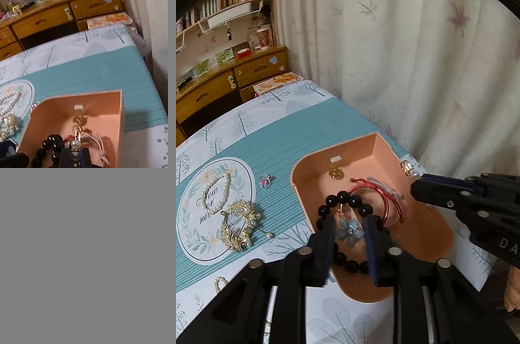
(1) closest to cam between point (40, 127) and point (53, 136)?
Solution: Point (53, 136).
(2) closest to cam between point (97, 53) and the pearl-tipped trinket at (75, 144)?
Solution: The pearl-tipped trinket at (75, 144).
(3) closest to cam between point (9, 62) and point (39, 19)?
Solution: Point (9, 62).
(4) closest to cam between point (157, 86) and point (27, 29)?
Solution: Point (157, 86).
